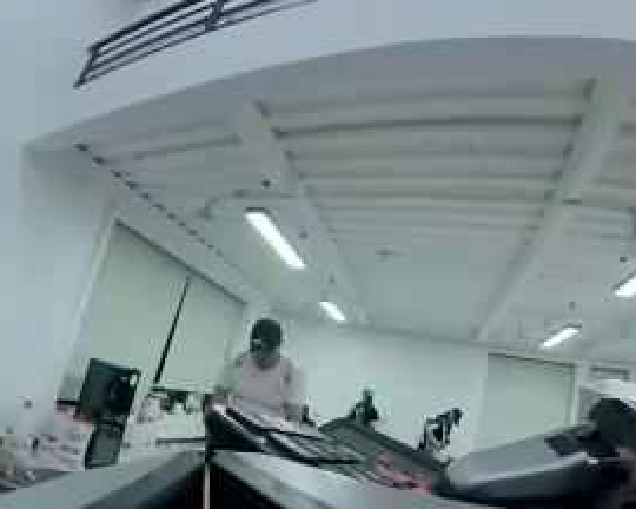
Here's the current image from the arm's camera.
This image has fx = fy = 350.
What's the camera's distance to the calculator seen at (279,430)?
0.14 m
How far into the scene is the point at (444,354), counting from the camera?
5.41 m
Which of the point at (194,97) or the point at (24,163) is the shorter distance from the camera?
the point at (194,97)
The point at (441,394) to the calculator seen at (279,430), how far?
5.73 m
How far is the point at (441,394) from me, looking through this camera?
5.18 m
Which of the point at (140,62) or the point at (81,208) is the shorter distance from the camera?
the point at (140,62)
Please tell me the depth of the point at (276,57) as seen from the camera.
1.61 m
